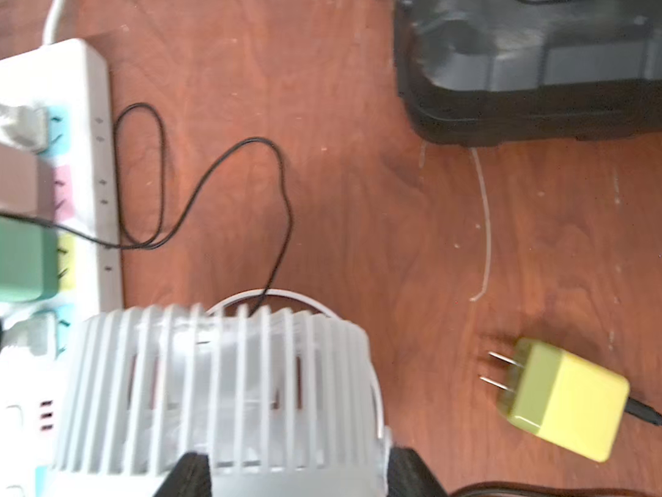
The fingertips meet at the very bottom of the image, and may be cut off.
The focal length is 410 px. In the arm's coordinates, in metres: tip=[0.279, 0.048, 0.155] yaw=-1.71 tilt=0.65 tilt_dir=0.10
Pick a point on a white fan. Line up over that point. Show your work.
White fan: pixel (216, 390)
Where the gripper would land: (332, 435)
Gap right in the image ≈ -0.036 m
Gap up in the image ≈ 0.014 m
Image right, in the arm's axes = (cos(yaw), sin(yaw)) = (cos(-1.71), sin(-1.71)) = (-0.139, -0.990)
Image up, in the arm's axes = (-sin(yaw), cos(yaw)) = (0.990, -0.139)
Move = gap right × image right + gap up × image up = -0.036 × (-0.139, -0.990) + 0.014 × (0.990, -0.139) = (0.019, 0.034) m
New position = tip + move = (0.279, 0.048) + (0.019, 0.034) = (0.298, 0.082) m
Length of the move = √(0.019² + 0.034²) = 0.039 m
Lined up before the move (within 0.02 m)? 0.039 ≥ 0.02, so no
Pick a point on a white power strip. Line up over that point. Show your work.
White power strip: pixel (99, 136)
Where the gripper would land: (332, 435)
Gap right in the image ≈ -0.164 m
Gap up in the image ≈ 0.145 m
Image right, in the arm's axes = (cos(yaw), sin(yaw)) = (cos(-1.71), sin(-1.71)) = (-0.139, -0.990)
Image up, in the arm's axes = (-sin(yaw), cos(yaw)) = (0.990, -0.139)
Move = gap right × image right + gap up × image up = -0.164 × (-0.139, -0.990) + 0.145 × (0.990, -0.139) = (0.166, 0.142) m
New position = tip + move = (0.279, 0.048) + (0.166, 0.142) = (0.445, 0.190) m
Length of the move = √(0.166² + 0.142²) = 0.218 m
Lined up before the move (within 0.02 m)? 0.218 ≥ 0.02, so no
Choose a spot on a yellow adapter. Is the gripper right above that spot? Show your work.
Yellow adapter: pixel (562, 399)
Where the gripper would land: (332, 435)
Gap right in the image ≈ 0.096 m
Gap up in the image ≈ 0.002 m
Image right, in the arm's axes = (cos(yaw), sin(yaw)) = (cos(-1.71), sin(-1.71)) = (-0.139, -0.990)
Image up, in the arm's axes = (-sin(yaw), cos(yaw)) = (0.990, -0.139)
Move = gap right × image right + gap up × image up = 0.096 × (-0.139, -0.990) + 0.002 × (0.990, -0.139) = (-0.011, -0.095) m
New position = tip + move = (0.279, 0.048) + (-0.011, -0.095) = (0.268, -0.047) m
Length of the move = √((-0.011)² + (-0.095)²) = 0.096 m
Lined up (within 0.02 m)? 0.096 ≥ 0.02, so no
